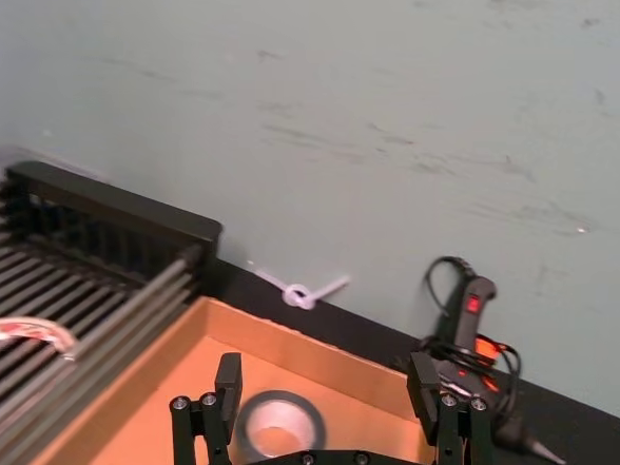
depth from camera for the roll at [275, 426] 28.5 centimetres
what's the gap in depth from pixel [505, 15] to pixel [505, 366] 9.8 centimetres
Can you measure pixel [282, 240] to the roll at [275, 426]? 18.3 centimetres
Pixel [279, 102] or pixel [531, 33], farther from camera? pixel [279, 102]
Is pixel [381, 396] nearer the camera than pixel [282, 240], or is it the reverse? pixel [381, 396]
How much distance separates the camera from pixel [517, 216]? 31.4 centimetres
